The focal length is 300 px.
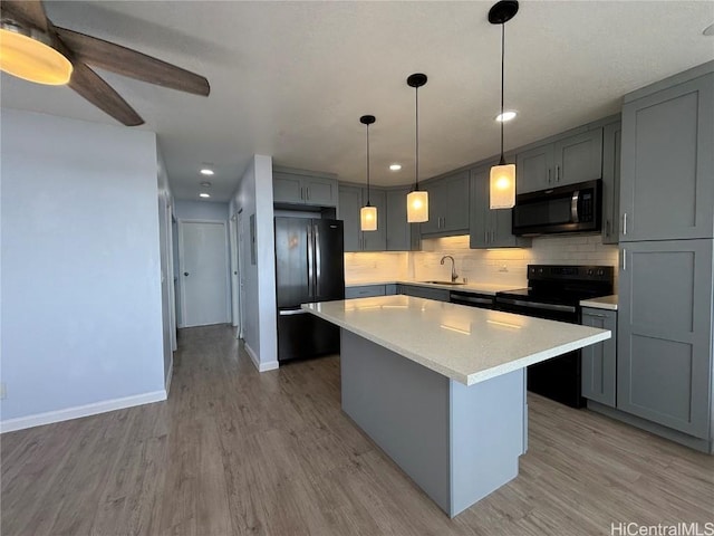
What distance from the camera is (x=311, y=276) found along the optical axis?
3.91m

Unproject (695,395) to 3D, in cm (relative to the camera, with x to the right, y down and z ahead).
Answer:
(220, 83, 198)

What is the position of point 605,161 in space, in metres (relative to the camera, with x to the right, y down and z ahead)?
(2.15, -0.92, 2.64)

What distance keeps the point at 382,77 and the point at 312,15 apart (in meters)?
0.63

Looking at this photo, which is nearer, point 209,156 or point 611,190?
point 611,190

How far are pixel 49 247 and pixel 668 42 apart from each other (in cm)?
440

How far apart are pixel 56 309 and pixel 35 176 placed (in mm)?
1063

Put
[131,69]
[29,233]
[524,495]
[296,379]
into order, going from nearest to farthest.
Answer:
1. [131,69]
2. [524,495]
3. [29,233]
4. [296,379]

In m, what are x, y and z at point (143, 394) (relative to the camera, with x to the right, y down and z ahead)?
(-1.95, 1.15, 2.78)

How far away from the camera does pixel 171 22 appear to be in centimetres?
148

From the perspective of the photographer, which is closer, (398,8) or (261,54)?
(398,8)

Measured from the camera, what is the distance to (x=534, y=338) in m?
1.46

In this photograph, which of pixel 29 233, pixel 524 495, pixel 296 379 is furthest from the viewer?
pixel 296 379

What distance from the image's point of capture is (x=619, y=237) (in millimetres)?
2363

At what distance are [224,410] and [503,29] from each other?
328cm

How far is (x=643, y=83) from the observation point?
211cm

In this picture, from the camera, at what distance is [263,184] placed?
138 inches

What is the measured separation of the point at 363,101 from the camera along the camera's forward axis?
2.25 metres

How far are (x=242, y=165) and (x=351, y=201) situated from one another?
1.69 meters

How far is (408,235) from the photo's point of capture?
507 centimetres

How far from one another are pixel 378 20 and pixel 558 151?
2.40 metres

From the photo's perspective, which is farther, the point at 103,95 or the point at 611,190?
the point at 611,190

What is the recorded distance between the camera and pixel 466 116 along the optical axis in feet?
8.35
